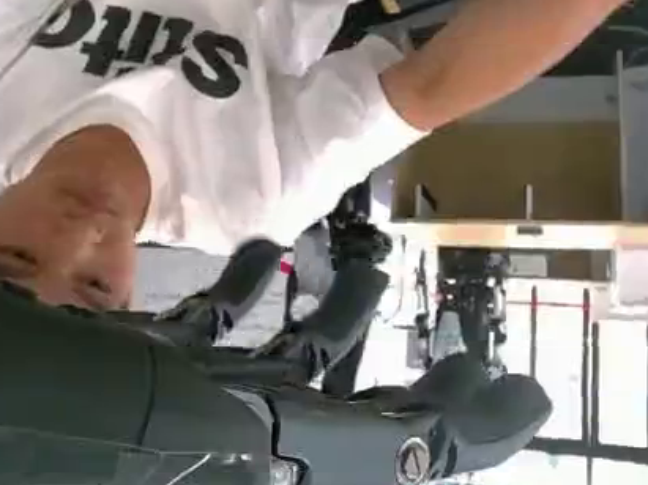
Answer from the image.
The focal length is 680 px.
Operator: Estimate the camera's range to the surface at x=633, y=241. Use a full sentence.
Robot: The camera sees the surface at x=633, y=241 at a depth of 2.497 m.
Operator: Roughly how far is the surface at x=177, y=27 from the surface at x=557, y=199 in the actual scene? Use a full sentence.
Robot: As the crow flies, the surface at x=177, y=27 to the surface at x=557, y=199 is 2.351 m.
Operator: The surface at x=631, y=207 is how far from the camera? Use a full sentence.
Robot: The surface at x=631, y=207 appears at a camera distance of 2.556 m.
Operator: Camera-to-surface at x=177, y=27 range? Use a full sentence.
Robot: In this image, the depth of the surface at x=177, y=27 is roughly 0.716 m.
